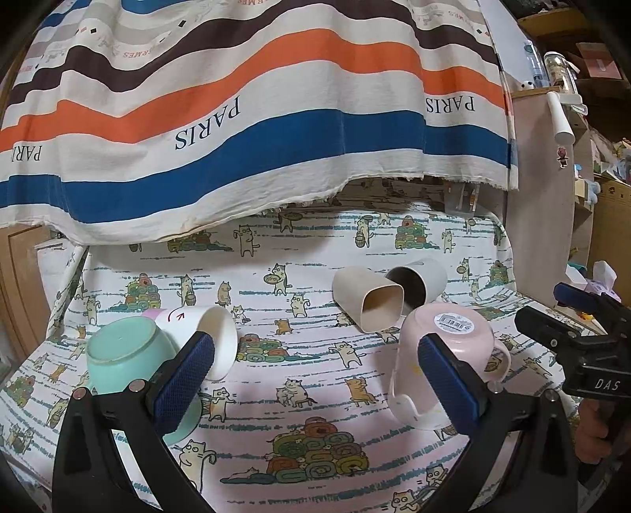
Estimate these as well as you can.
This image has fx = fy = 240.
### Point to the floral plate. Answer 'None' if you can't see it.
None

### Can you tell how far the spot at 213,78 is from the camera in centimeters?
27.7 cm

### between the pink mug and the spot at 461,369 which is further from camera
Answer 'None' if you can't see it.
the pink mug

### What is the true 3D distance from the mint cup at 126,355 to the spot at 270,464 in centimeters? Answer 'None' if you can't see it.
13.2 cm

### distance from camera to the spot at 137,176 in centimeters?
27.7 cm

